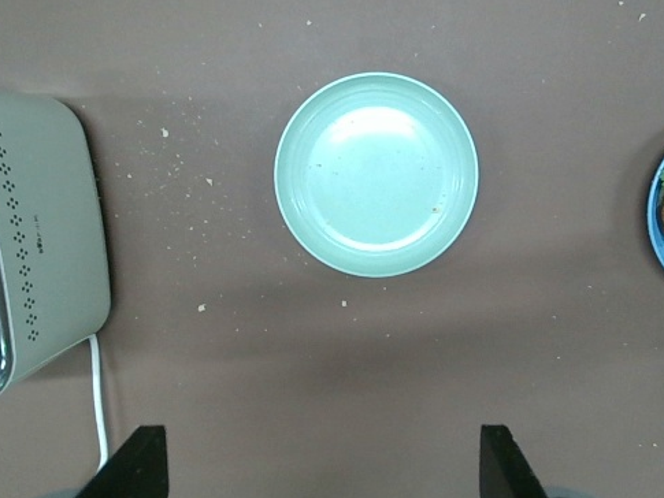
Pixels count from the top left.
> The pale green plate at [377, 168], relative to the gripper: left side or right side? Answer in a sentence.
The side of the gripper that the pale green plate is on is the right.
> Measure how far the toaster sits above or below the gripper's centerline in the wrist view. Measure in centimetres. Answer in a sentence.
In the wrist view, the vertical jog that puts the tool tip in line with the toaster is 2.4 cm up.
> how far forward must the claw go to be level with the toaster
Measure in centimetres. Answer in a sentence.
The forward offset of the toaster from the gripper's fingertips along the gripper's pointing direction is 22.8 cm.
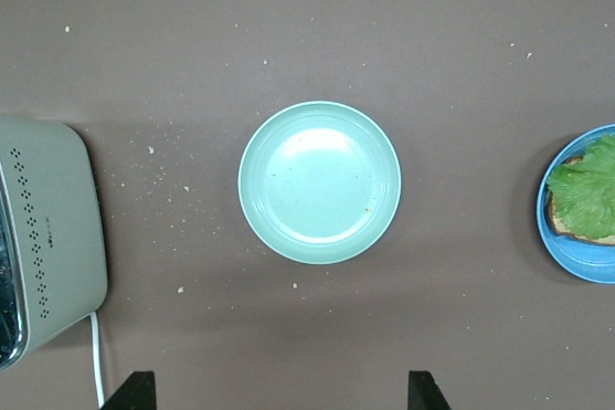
> The toaster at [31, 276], relative to the gripper: left side or right side? Answer in a sentence.
The side of the gripper that the toaster is on is the left.
> how far forward must the claw go to be level with the toaster
Measure in centimetres. Answer in a sentence.
The forward offset of the toaster from the gripper's fingertips along the gripper's pointing direction is 23.0 cm.
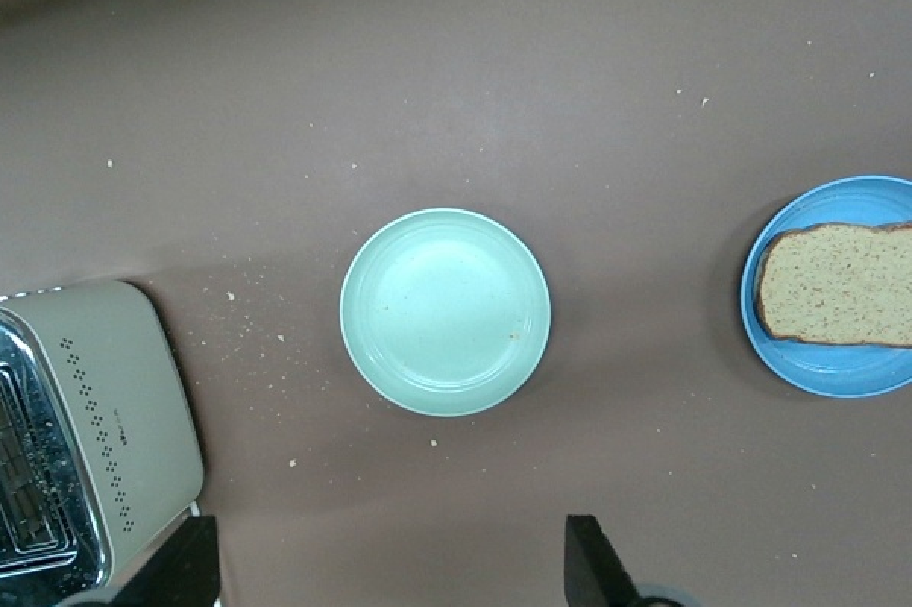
> The toaster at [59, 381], relative to the gripper: left side or right side? Answer in a sentence.
The side of the gripper that the toaster is on is the left.
> how far forward must the claw go to be level with the toaster
Measure in centimetres. Answer in a sentence.
The forward offset of the toaster from the gripper's fingertips along the gripper's pointing direction is 27.2 cm.
